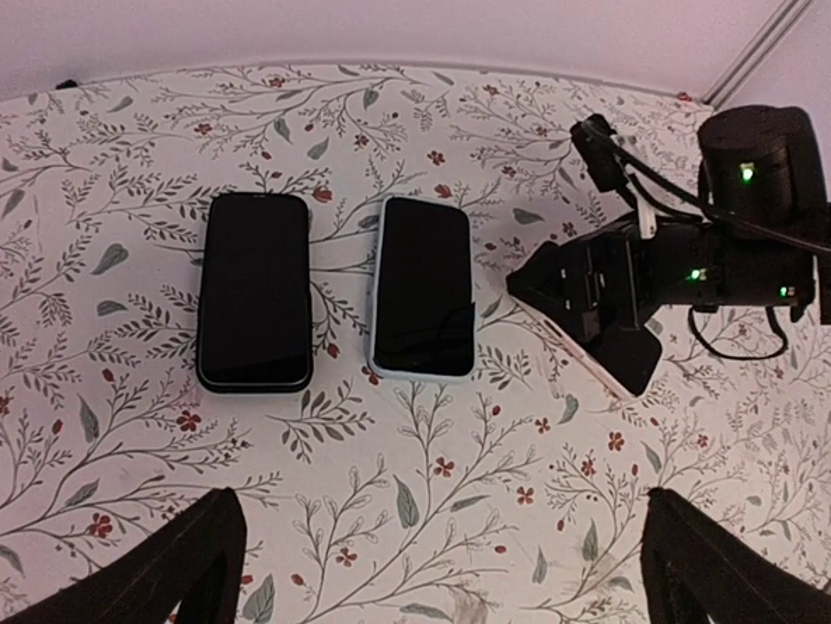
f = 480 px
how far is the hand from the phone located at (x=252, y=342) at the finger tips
It's 226 mm.

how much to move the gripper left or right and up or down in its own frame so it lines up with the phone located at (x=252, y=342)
Move the gripper 120 mm to the left and 71 mm down.

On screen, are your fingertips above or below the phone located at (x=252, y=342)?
In the picture, the fingertips are below the phone located at (x=252, y=342).

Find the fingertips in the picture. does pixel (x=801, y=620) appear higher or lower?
In the picture, pixel (x=801, y=620) appears lower than the fingertips.

